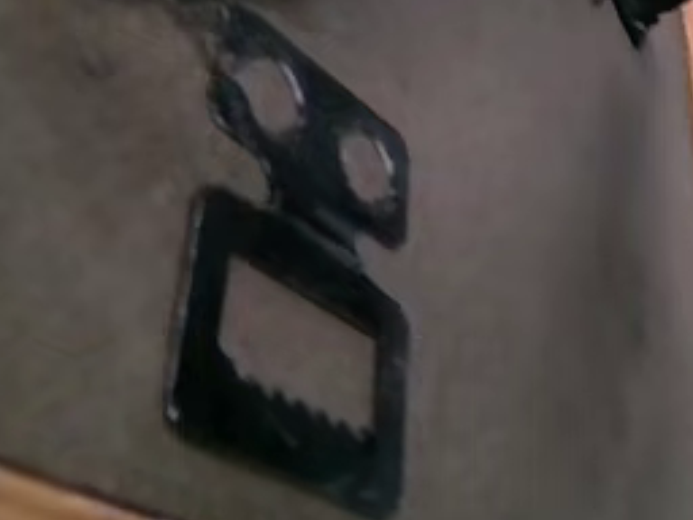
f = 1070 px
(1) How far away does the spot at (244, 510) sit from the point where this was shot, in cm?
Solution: approx. 9.7cm
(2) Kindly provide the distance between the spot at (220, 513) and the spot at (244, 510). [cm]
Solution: approx. 0.4cm
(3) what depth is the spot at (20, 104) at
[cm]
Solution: approx. 7.8cm
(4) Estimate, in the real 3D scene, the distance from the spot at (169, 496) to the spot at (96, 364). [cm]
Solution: approx. 1.2cm
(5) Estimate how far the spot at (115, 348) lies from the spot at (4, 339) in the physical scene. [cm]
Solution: approx. 1.1cm
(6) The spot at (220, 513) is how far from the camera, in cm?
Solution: approx. 9.3cm
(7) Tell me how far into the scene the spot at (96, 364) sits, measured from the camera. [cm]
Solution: approx. 8.3cm
